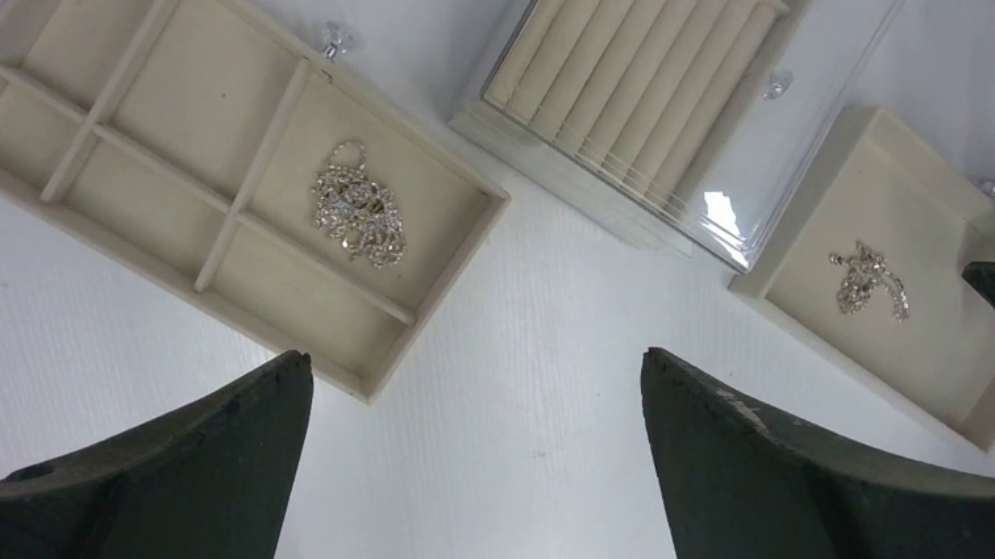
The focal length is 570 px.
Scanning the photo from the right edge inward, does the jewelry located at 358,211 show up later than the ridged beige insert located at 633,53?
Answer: Yes.
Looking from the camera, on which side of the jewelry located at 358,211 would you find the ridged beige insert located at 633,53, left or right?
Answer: Right.
